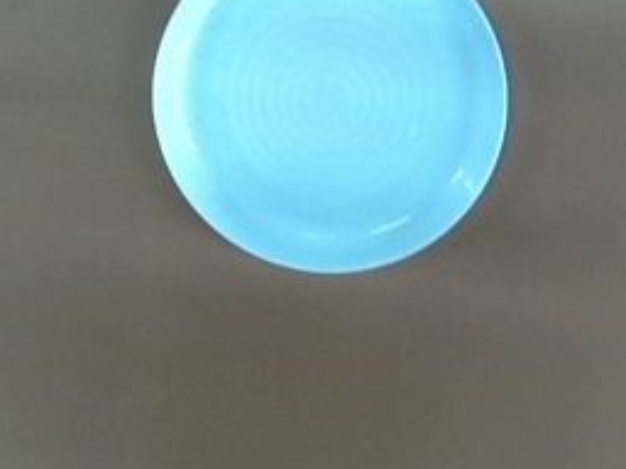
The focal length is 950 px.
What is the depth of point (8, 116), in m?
0.52
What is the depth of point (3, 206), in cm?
53.5
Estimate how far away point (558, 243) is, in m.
0.53
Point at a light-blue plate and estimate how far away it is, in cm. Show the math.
Location: (328, 81)
Opposite edges: (155, 98), (507, 98)
Size in the image = 507 - 155 = 352 px
Actual size ≈ 18.5 cm
Distance from the camera = focal length * actual size / size in the image = 950 * 18.5 / 352 = 49.9 cm
